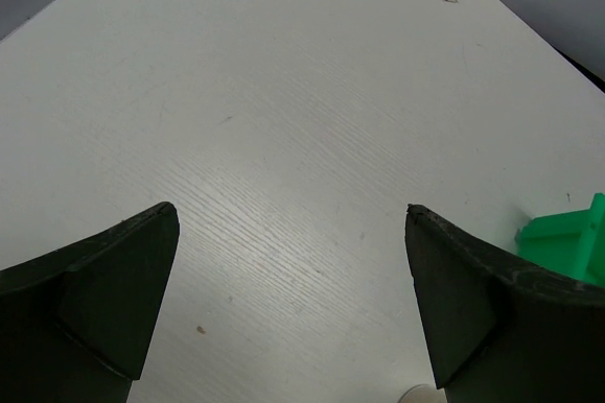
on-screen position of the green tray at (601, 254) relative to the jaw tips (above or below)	Below.
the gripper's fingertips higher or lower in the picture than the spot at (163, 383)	Higher.
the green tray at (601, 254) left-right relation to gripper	Right.
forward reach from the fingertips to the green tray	10.6 centimetres.
